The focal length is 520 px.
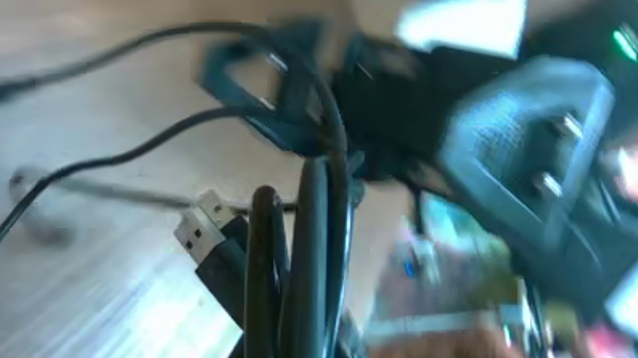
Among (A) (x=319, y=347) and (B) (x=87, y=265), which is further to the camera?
(B) (x=87, y=265)

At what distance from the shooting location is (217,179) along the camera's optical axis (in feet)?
1.362

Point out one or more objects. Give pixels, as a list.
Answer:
- flat plug (204,225)

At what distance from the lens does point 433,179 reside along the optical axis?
0.755 feet

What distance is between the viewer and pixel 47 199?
0.898 feet

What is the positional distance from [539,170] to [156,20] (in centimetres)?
29.9

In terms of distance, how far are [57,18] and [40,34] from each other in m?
0.018

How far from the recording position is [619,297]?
280mm

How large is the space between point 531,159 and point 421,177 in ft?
0.196

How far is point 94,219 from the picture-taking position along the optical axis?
0.299 m

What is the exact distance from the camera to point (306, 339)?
0.072 metres

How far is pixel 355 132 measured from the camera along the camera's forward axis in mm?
240

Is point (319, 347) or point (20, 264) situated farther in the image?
point (20, 264)

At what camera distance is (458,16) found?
22.3 centimetres

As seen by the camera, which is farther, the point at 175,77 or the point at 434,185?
the point at 175,77

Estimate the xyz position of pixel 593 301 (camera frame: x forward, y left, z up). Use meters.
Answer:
(0.281, -0.143, -0.064)

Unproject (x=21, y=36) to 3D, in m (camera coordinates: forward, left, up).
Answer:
(0.273, 0.162, 0.078)

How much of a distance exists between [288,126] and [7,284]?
157 millimetres
